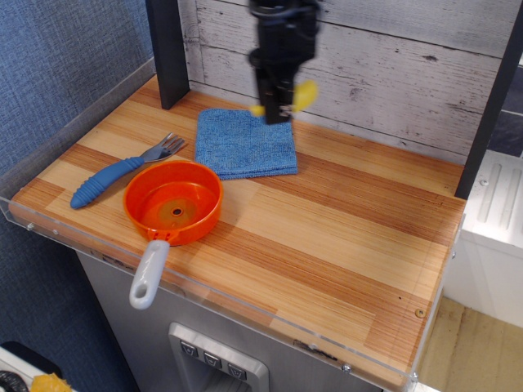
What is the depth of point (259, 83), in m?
0.468
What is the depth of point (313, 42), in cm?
41.3
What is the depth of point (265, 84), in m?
0.422
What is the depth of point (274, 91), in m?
0.424
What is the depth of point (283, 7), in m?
0.383
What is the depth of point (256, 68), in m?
0.455
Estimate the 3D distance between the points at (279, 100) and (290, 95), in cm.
2.2
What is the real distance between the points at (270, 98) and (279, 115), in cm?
3.1
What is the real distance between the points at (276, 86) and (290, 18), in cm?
5.7
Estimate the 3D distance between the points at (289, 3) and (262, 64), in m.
0.074
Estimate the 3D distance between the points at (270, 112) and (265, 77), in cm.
4.2
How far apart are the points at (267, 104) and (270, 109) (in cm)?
0.7
